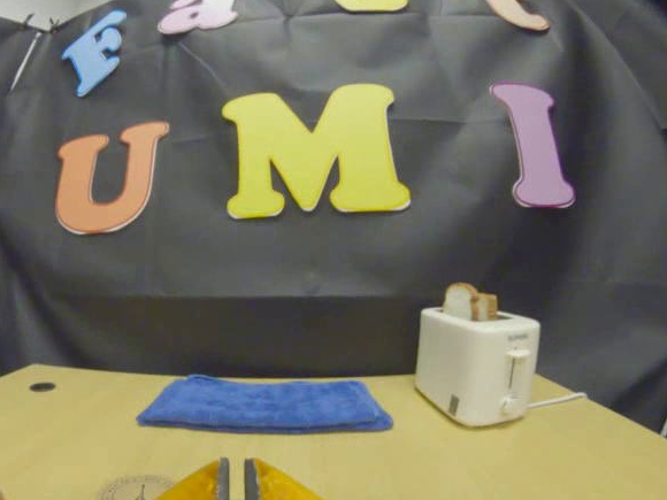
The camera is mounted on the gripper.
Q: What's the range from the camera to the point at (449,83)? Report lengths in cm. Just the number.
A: 73.1
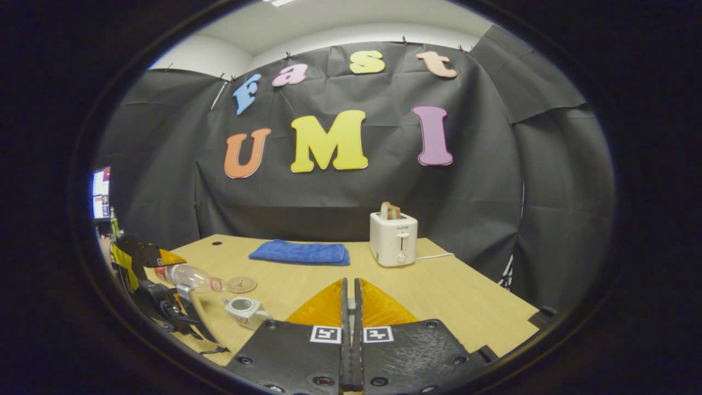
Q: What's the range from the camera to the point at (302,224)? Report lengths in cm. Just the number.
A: 79.0
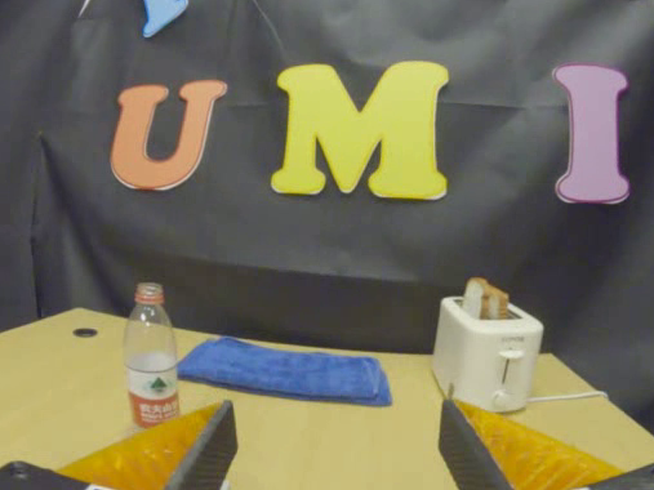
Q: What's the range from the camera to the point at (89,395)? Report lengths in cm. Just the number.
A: 55.2
